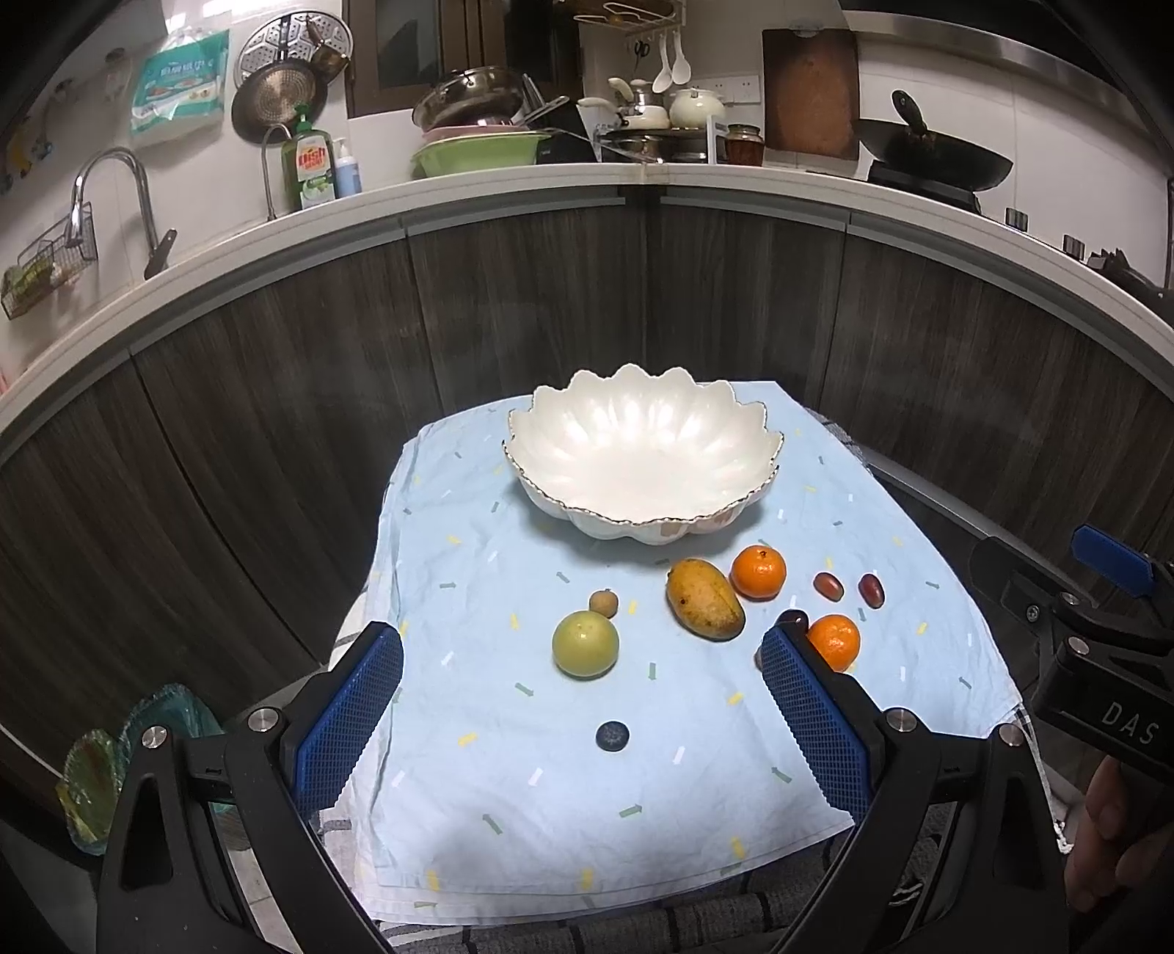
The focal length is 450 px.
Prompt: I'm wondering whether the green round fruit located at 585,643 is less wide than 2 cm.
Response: no

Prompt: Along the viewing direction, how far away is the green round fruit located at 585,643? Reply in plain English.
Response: The green round fruit located at 585,643 has a depth from the camera of 29.3 cm.

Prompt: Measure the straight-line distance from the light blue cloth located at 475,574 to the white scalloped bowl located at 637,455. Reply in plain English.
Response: The straight-line distance between the light blue cloth located at 475,574 and the white scalloped bowl located at 637,455 is 23.1 cm.

